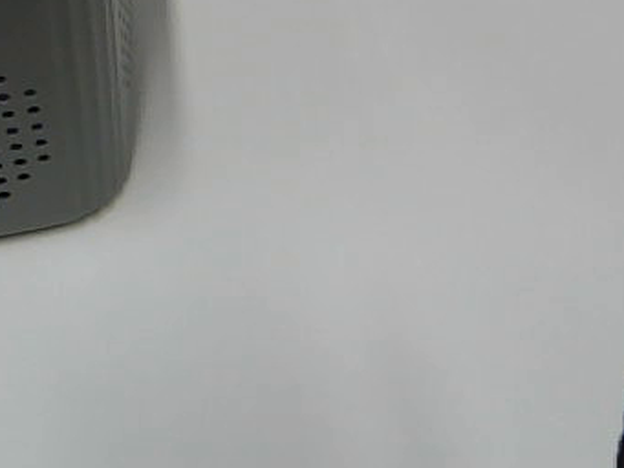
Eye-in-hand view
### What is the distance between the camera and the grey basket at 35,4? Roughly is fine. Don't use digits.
Thirty-three centimetres

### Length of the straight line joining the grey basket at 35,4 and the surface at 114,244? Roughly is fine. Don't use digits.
Fourteen centimetres

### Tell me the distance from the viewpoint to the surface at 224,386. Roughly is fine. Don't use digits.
Thirty-nine centimetres

